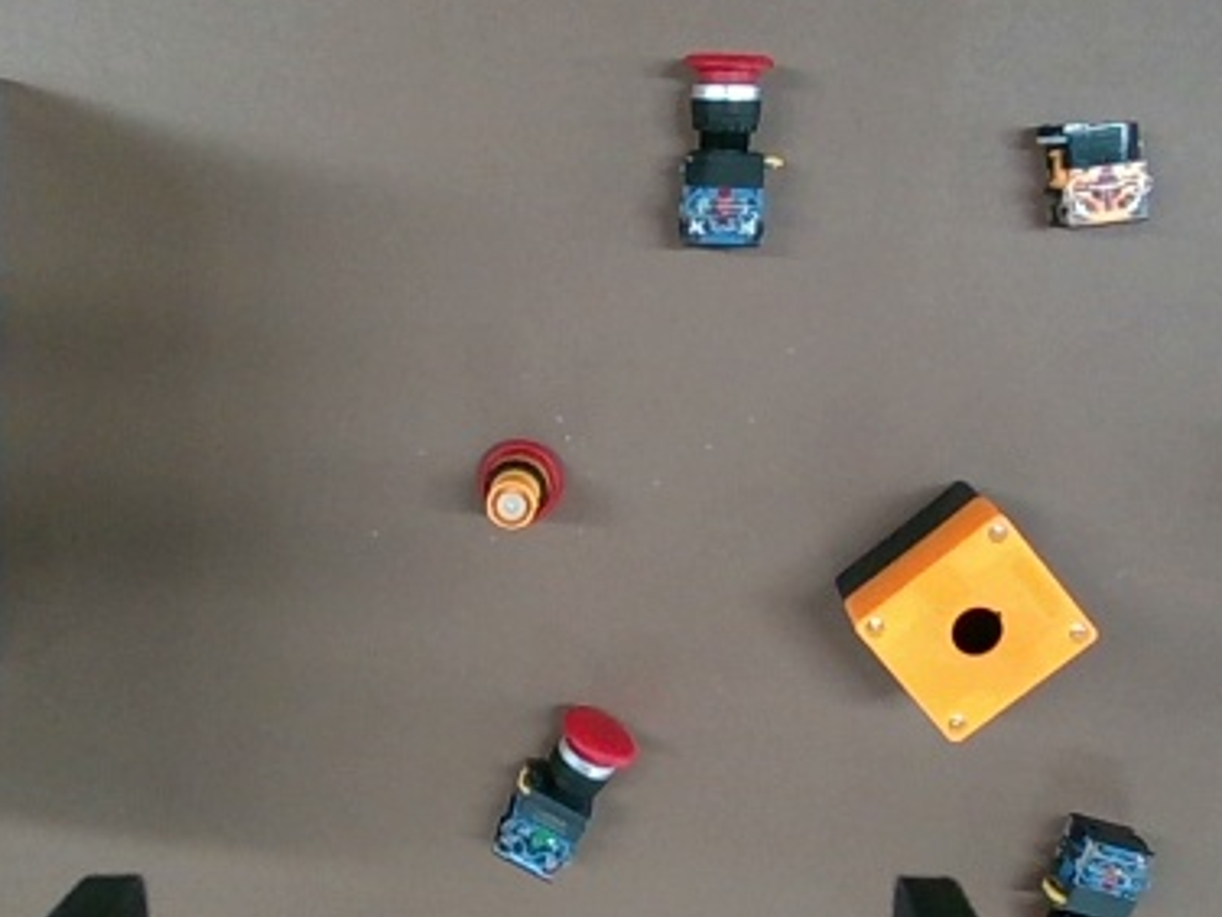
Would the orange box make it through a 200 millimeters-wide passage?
yes
